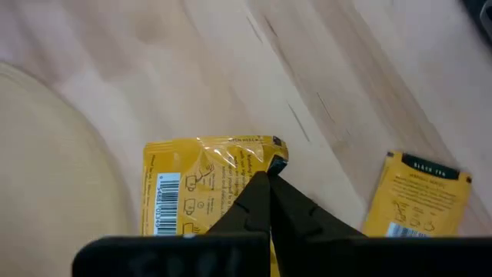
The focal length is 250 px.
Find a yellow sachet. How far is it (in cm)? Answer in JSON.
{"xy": [420, 198], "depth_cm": 18.7}
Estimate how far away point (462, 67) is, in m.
0.190
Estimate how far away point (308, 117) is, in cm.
19.6
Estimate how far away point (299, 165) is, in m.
0.196
